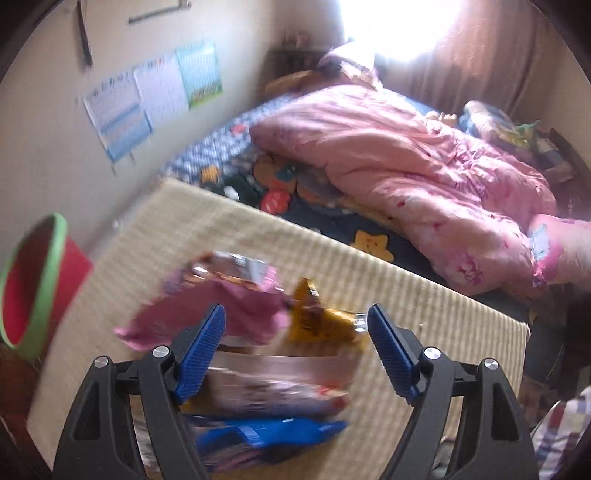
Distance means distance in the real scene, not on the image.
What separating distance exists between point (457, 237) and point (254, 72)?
7.807ft

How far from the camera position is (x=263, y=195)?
0.738m

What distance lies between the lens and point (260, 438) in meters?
0.098

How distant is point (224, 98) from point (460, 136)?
193.9cm

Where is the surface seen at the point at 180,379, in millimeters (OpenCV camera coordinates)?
(-39, 44, 60)

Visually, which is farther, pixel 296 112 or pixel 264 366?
pixel 296 112

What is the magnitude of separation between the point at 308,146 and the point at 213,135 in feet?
1.845

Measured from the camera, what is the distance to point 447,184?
0.646 m

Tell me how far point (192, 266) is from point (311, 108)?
858 mm

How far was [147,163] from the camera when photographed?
4.547ft

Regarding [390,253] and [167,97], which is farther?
[167,97]

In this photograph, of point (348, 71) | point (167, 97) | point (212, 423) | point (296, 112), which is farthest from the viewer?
point (167, 97)

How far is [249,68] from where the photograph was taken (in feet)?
5.610

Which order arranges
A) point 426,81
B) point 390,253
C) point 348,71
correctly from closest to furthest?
1. point 390,253
2. point 348,71
3. point 426,81

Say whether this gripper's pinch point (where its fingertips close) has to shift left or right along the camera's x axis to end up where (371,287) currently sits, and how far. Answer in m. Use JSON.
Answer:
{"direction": "right", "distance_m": 0.067}

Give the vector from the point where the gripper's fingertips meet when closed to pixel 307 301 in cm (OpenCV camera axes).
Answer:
(0.7, 0.1, 3.2)

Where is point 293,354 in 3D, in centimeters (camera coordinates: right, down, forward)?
(-0.3, 8.3, 16.6)

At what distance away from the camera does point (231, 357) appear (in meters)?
0.138

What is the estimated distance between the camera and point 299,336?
6.59 inches

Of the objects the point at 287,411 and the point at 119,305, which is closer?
the point at 287,411

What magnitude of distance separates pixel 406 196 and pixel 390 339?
58.0 cm

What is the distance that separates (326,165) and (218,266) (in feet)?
2.023

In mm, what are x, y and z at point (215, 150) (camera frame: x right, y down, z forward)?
(-351, -427, 880)

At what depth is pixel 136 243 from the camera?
0.723ft

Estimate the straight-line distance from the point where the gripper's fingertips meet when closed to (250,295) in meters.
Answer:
0.032

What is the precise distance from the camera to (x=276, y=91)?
1.338m

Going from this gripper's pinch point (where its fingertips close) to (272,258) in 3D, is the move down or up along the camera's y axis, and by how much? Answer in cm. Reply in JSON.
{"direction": "up", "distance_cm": 2.7}
